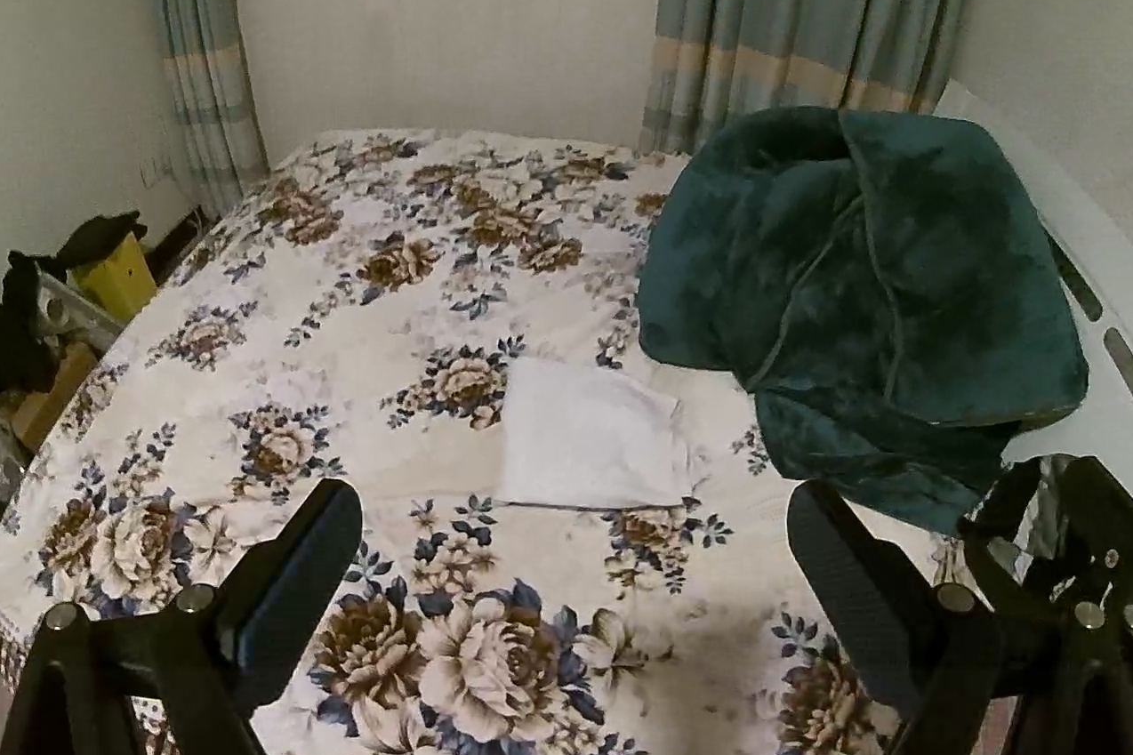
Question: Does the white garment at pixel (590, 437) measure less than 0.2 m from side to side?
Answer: no

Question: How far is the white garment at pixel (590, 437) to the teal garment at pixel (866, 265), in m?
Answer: 0.604 m

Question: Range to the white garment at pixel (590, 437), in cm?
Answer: 83.8 cm

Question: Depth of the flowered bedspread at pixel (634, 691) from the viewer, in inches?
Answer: 22.0 in

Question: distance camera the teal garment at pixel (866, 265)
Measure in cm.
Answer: 91.5 cm

